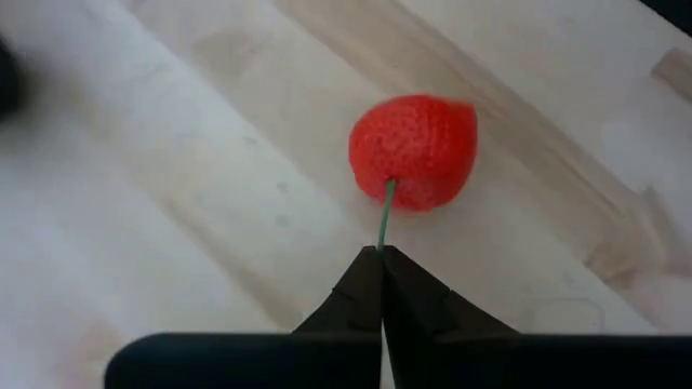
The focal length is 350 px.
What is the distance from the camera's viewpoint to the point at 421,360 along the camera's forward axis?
6.6 cm

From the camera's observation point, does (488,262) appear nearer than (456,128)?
No

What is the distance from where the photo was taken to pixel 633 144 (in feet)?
0.43

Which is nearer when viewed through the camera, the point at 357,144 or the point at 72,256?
the point at 357,144

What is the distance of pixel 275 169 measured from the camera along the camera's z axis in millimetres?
134

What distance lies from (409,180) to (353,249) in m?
0.04

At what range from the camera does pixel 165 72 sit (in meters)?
0.14

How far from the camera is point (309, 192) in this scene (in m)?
0.13

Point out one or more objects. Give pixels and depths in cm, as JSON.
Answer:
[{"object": "small red fruit", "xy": [416, 146], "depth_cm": 10.1}]

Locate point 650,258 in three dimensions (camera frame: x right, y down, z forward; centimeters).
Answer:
(10.7, 2.2, 12.3)

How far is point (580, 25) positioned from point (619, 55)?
1.9 cm

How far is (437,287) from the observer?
0.08 m

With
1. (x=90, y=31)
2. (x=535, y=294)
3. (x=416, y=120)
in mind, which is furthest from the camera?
(x=90, y=31)

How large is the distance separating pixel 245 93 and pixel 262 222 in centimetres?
5.2

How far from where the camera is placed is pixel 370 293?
0.07m

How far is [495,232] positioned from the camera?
0.13m

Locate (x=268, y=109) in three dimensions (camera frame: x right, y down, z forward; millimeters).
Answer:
(-32, -35, 138)

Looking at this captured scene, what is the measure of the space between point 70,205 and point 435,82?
15.0cm
